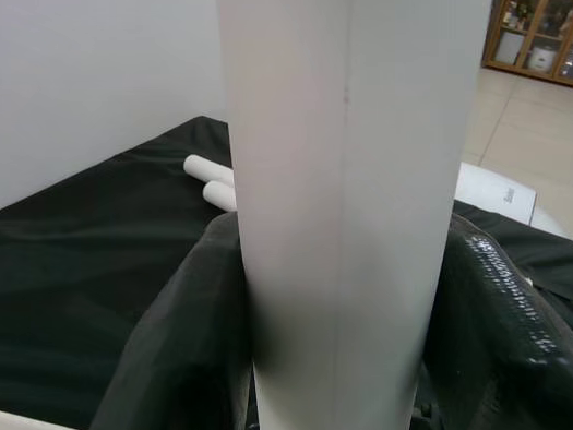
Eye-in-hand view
[request] Estimate the true distance between pixel <241, 212> and the white table leg at <350, 186>. Give it in mm. A rough figure will do.
[reply] 19 millimeters.
[request] Pixel <365, 390> — depth in mm? A rough figure will do.
[reply] 73 millimeters.
[request] what is distance between pixel <337, 277> and pixel <355, 259>
Give it in mm. A rough figure will do.
[reply] 4 millimeters.
